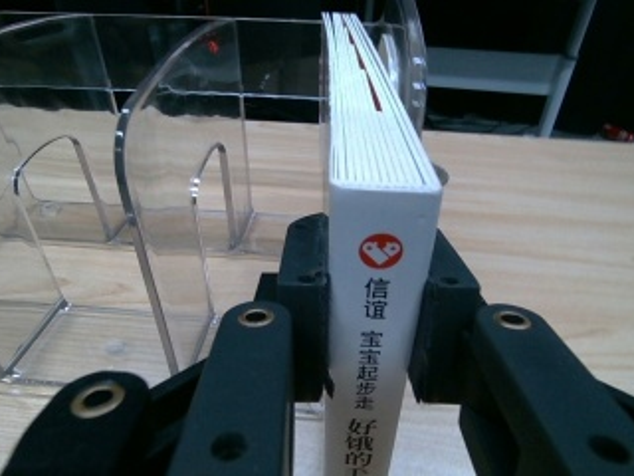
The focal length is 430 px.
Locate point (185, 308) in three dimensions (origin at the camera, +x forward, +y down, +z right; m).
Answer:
(0.175, 0.028, -0.053)

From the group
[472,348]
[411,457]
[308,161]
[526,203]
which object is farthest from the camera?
[308,161]

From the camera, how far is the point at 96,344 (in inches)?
8.34

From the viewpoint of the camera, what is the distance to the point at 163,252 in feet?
0.495

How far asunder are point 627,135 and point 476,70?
2.450 feet

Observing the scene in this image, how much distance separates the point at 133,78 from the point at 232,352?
230 millimetres

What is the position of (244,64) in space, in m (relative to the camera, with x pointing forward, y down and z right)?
(0.235, -0.094, -0.039)

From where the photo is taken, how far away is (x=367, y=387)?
8.7cm

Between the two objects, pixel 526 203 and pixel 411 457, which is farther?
pixel 526 203

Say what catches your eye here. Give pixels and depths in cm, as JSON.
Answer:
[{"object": "white book", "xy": [381, 187], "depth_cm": 6.6}]

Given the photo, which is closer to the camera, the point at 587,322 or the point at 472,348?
the point at 472,348

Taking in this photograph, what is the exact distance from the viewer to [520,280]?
249mm

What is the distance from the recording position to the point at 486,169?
352mm

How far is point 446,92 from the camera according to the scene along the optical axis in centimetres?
175.6

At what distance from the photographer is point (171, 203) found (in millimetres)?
157

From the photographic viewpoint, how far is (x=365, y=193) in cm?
6.6

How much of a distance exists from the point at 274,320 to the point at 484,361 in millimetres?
34

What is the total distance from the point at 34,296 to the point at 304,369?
17.9 cm
